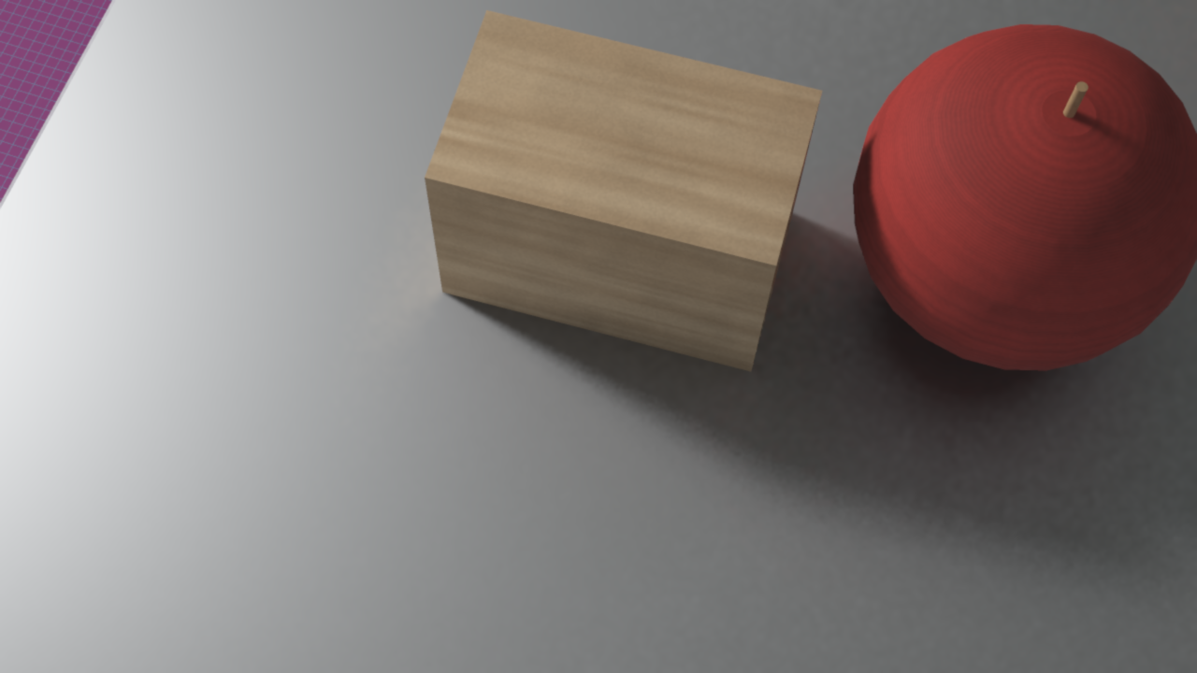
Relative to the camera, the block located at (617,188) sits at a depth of 37.6 centimeters.
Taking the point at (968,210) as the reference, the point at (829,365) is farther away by 5.5 centimeters.
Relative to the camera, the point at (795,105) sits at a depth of 38.6 centimeters.
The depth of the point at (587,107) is 38.5 centimeters.
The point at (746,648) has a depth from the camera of 39.1 centimeters.
